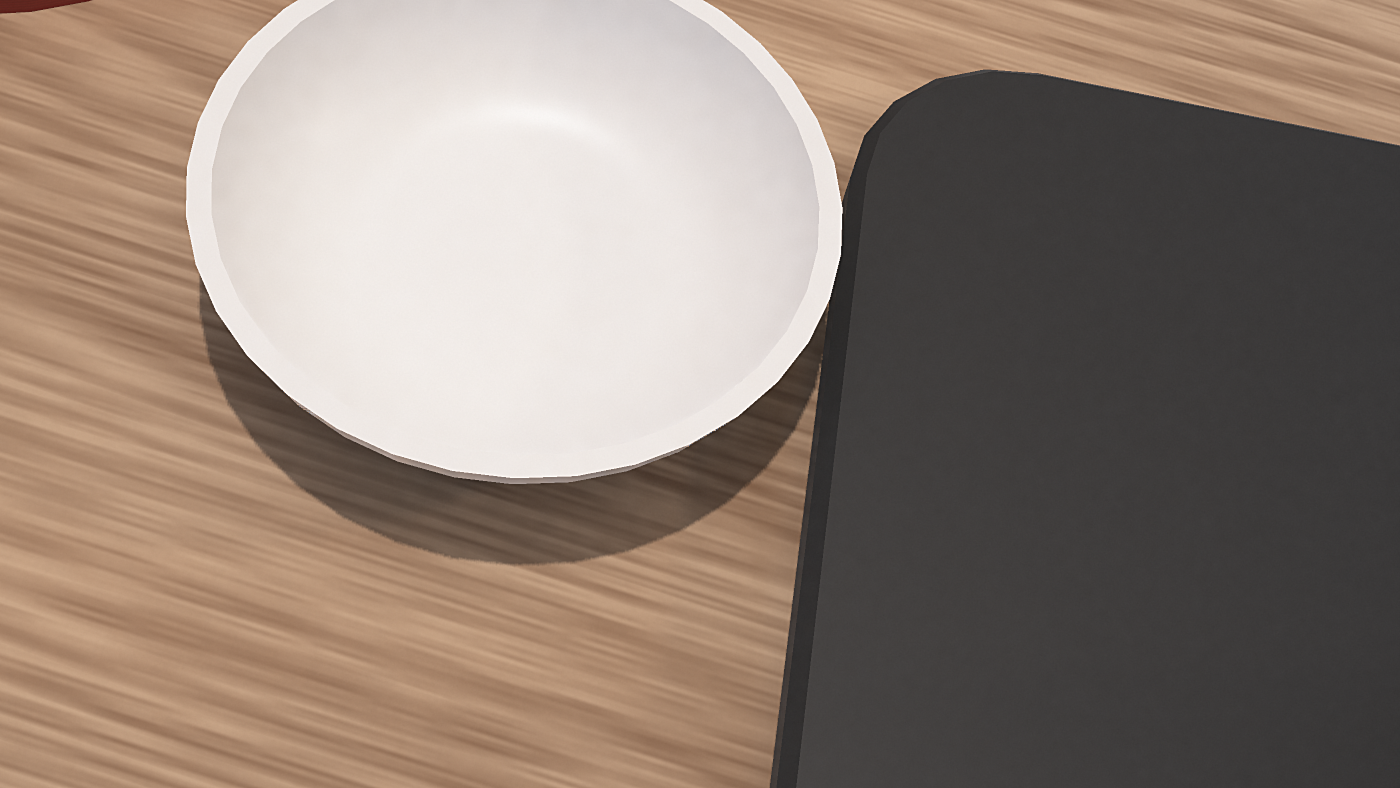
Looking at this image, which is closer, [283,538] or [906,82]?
[283,538]

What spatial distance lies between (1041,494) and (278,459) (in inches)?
3.78

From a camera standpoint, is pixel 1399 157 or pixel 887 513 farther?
pixel 1399 157

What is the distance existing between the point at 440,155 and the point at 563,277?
0.083 feet

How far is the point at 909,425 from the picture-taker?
251 millimetres

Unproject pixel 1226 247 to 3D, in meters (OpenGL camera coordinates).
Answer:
(0.073, 0.020, -0.272)

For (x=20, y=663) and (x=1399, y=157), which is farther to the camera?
(x=1399, y=157)

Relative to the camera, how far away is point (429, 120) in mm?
270

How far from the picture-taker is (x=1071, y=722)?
0.764ft

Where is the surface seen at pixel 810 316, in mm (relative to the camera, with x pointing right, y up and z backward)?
(14, 10, -244)

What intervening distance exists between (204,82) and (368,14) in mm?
28

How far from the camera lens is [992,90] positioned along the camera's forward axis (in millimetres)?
281

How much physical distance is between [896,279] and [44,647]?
0.12 m

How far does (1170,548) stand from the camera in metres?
0.25

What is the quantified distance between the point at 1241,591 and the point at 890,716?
0.05m

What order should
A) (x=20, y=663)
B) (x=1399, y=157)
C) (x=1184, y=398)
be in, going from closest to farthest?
(x=20, y=663), (x=1184, y=398), (x=1399, y=157)

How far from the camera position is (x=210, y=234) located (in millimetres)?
238

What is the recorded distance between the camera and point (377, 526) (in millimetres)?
244

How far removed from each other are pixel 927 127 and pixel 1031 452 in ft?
0.17

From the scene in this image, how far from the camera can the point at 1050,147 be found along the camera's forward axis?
277 millimetres

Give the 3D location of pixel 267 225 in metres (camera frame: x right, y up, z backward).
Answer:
(-0.055, 0.022, -0.252)

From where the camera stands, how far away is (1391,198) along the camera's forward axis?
0.28 m

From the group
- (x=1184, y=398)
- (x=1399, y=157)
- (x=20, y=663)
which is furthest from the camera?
(x=1399, y=157)
